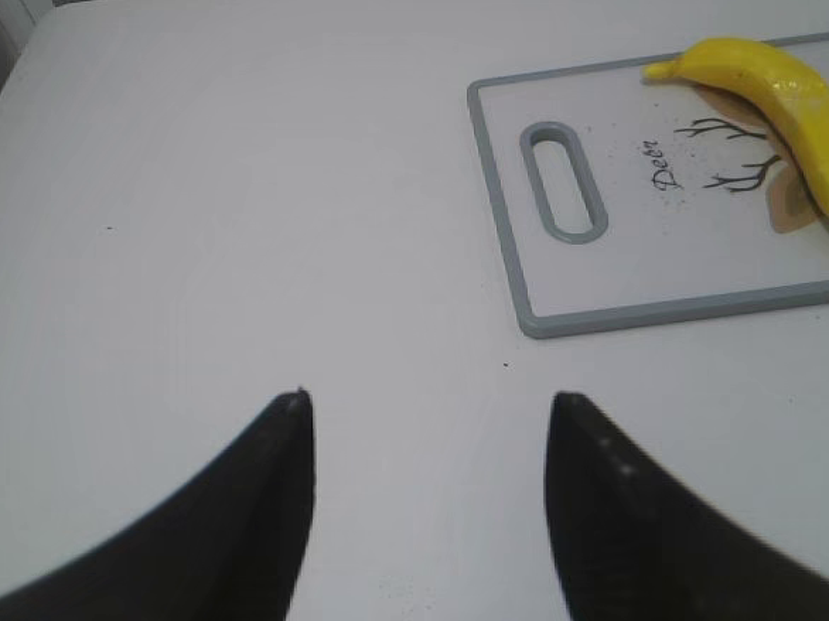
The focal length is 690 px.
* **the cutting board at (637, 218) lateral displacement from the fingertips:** 5 inches to the right.
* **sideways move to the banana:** 9 inches to the right.
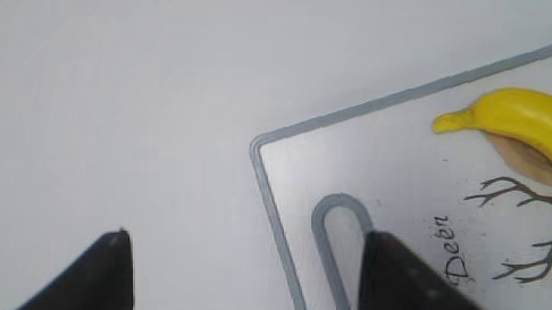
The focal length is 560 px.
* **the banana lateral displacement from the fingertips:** 7 inches to the right.
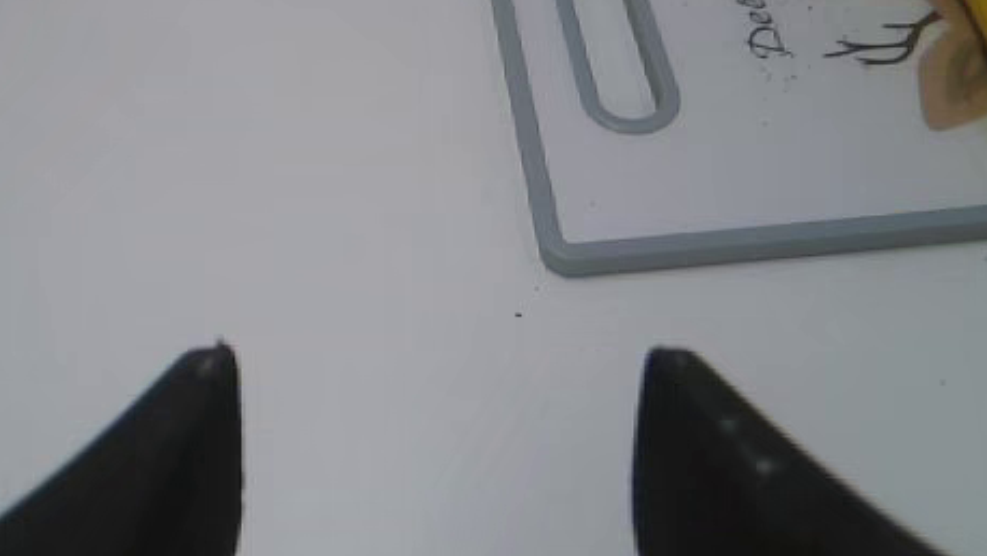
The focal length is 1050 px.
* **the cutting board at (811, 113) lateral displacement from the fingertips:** 6 inches to the right.
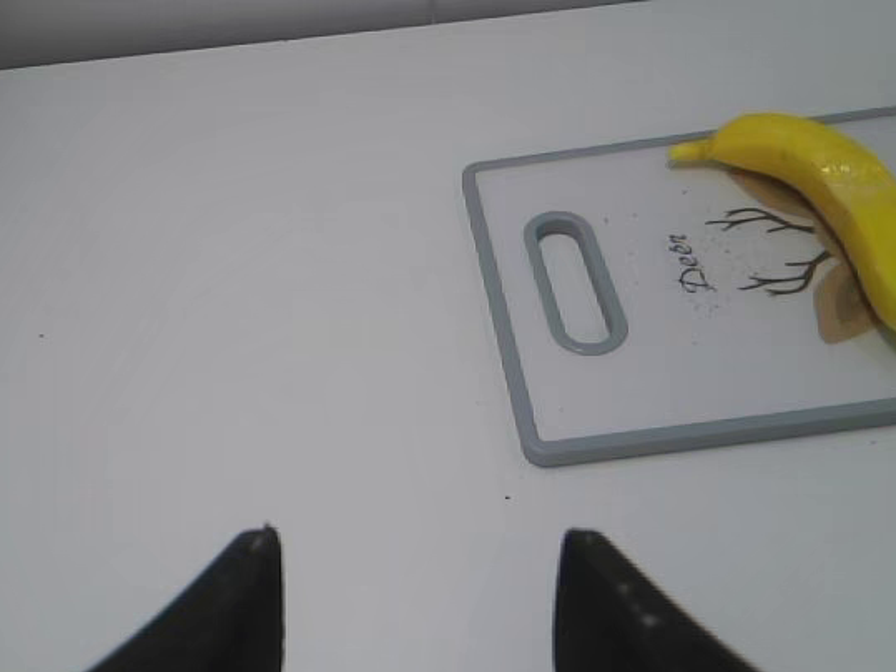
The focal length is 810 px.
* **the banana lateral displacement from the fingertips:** 9 inches to the right.
